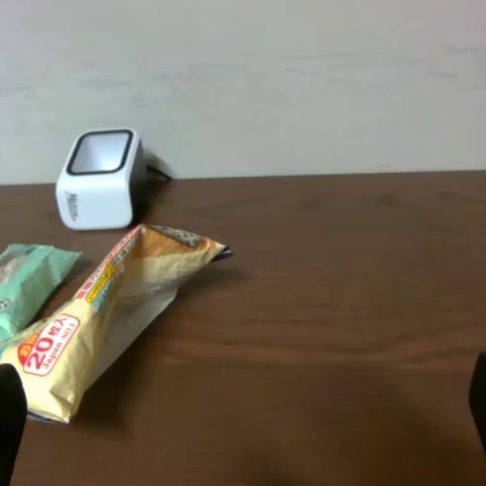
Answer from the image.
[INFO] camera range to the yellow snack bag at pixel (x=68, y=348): 24.8 centimeters
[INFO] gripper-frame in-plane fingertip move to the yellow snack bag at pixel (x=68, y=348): Left by 9.8 centimeters and down by 8.8 centimeters
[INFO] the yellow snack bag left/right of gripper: Left
